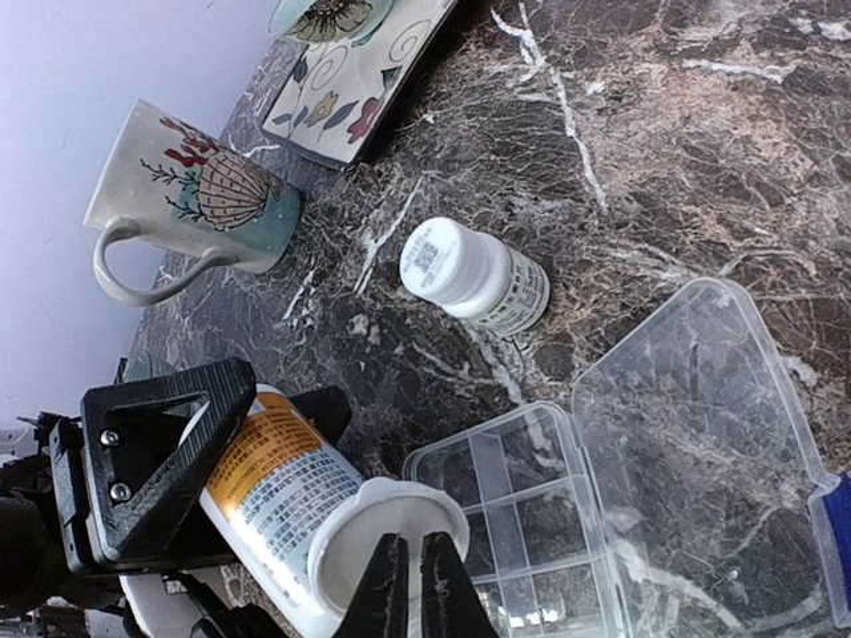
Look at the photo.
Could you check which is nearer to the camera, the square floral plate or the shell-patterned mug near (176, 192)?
shell-patterned mug

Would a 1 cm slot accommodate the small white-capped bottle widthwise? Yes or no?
No.

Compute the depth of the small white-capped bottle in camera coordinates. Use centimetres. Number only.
13.0

